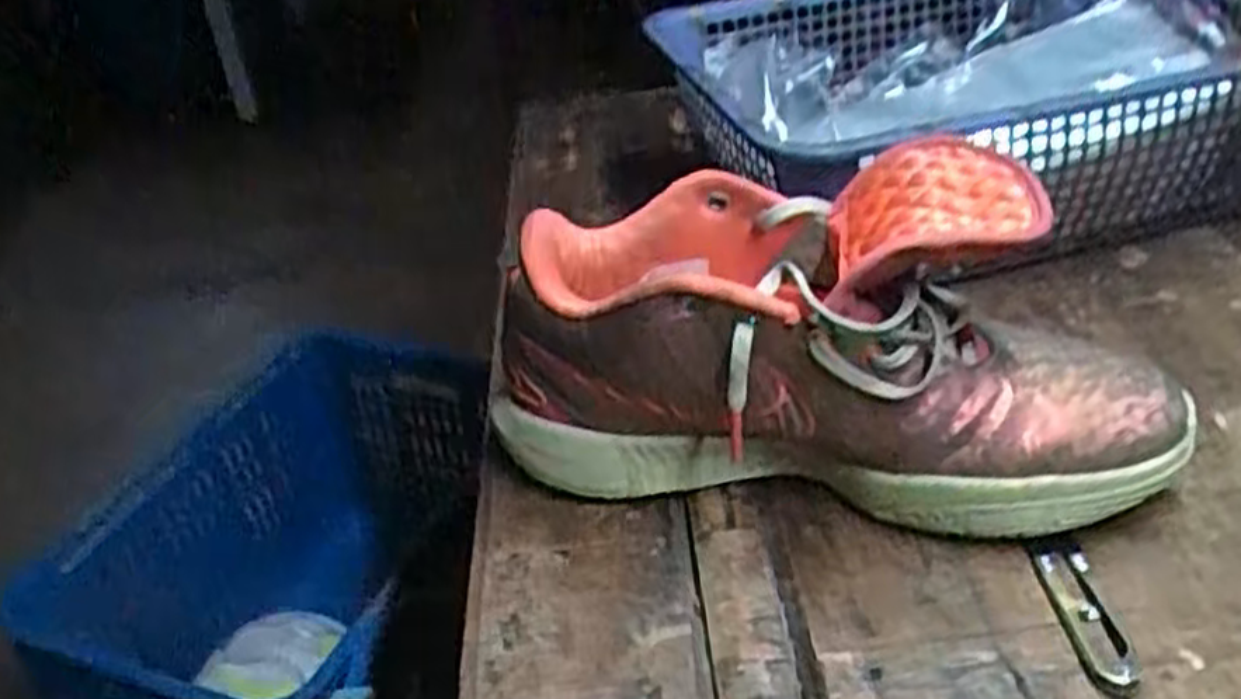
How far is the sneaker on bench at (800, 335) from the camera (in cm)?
47.8
